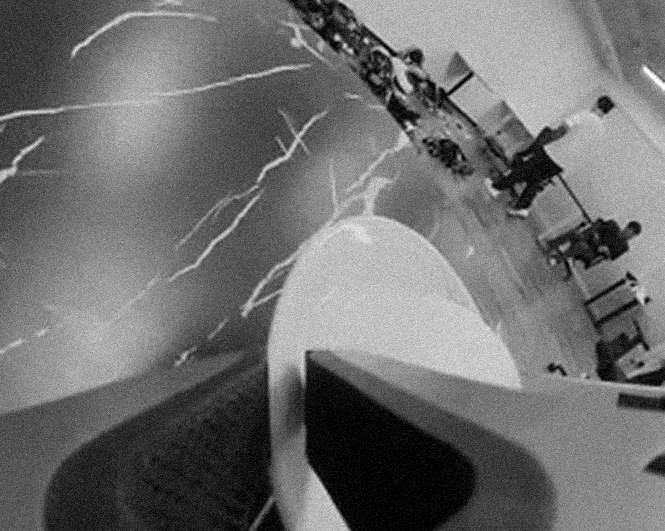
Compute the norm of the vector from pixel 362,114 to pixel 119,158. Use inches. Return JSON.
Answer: {"result_in": 14.2}
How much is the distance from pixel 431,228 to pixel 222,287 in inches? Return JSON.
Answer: {"result_in": 12.1}
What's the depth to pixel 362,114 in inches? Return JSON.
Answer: {"result_in": 18.7}
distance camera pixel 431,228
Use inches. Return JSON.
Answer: {"result_in": 17.6}
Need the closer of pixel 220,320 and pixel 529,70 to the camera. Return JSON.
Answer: {"result": "pixel 220,320"}
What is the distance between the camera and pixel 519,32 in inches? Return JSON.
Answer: {"result_in": 186.4}
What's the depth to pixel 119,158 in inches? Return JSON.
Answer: {"result_in": 7.0}
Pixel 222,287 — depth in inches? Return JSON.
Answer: {"result_in": 7.7}
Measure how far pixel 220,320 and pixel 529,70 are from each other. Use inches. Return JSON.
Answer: {"result_in": 268.3}
